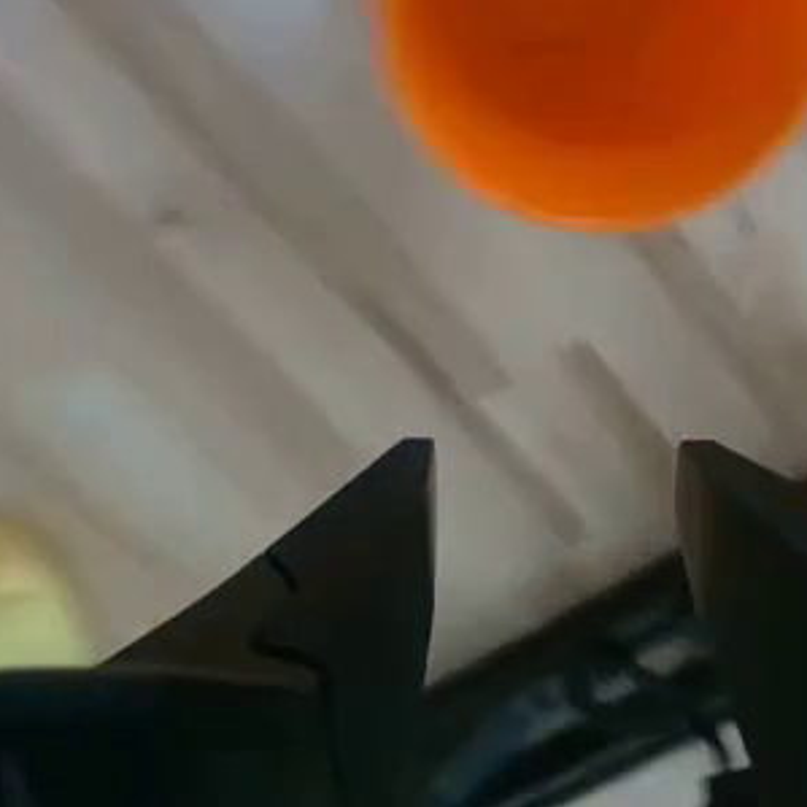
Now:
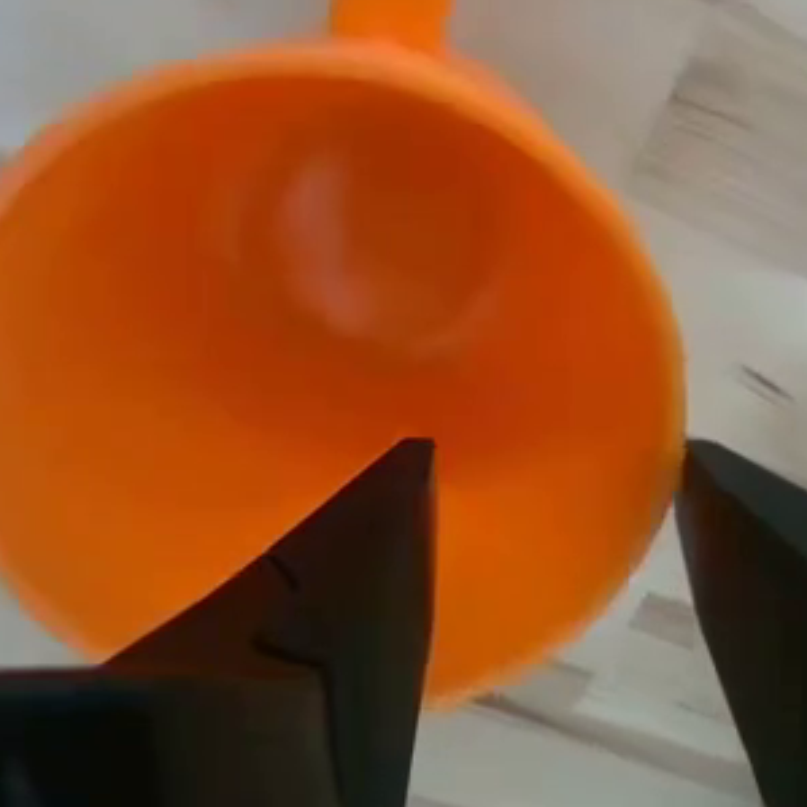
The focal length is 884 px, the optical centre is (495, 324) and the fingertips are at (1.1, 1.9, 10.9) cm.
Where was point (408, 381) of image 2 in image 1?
[534, 66]
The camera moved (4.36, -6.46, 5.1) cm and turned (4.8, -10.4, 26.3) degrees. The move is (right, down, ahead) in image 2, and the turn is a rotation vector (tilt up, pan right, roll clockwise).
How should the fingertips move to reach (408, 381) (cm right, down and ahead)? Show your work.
Match in image 1: (534, 66)
Lens distortion: small
Corrected for the turn = (534, 66) rotated by (-4.8, 10.4, -26.3) degrees = (587, 113)
Shift in y = 113 − 381 = -268 px
Pixels from centre = 113 − 324 = -211 px
Depth = (focal length × move down − pixels from centre × move ahead) ÷ shift = (884 × (-6.46) − (-211) × 5.1) ÷ (-268) = (-5710.64 − (-1076.1)) ÷ (-268) = -4634.54 ÷ (-268) = 17.3 cm
Right of the camera = (x − centre x) × depth ÷ focal length = (408 − 495) × 17.3 ÷ 884 = -1.7 cm
Down from the camera = (y − centre y) × depth ÷ focal length = (381 − 324) × 17.3 ÷ 884 = 1.1 cm
Offset = (right, down, depth) − fingertips = (-1.7, 1.1, 17.3) − (1.1, 1.9, 10.9) = (-2.8, -0.8, 6.4) cm
Between the fingers? no
